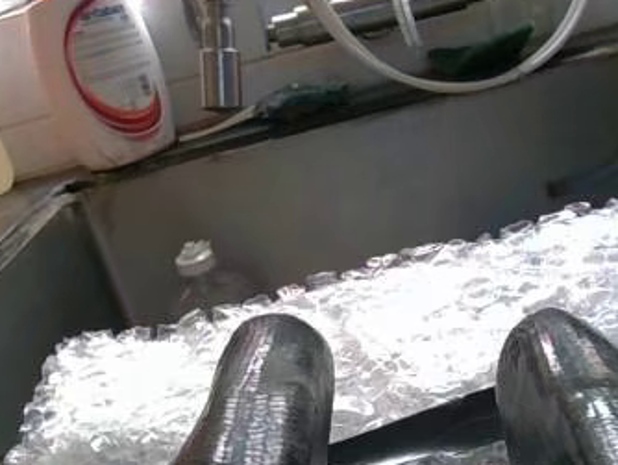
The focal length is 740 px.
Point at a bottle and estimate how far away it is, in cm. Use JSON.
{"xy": [95, 58], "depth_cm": 54.5}
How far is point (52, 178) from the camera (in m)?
0.607
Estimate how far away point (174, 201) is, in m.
0.584
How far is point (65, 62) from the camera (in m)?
0.540
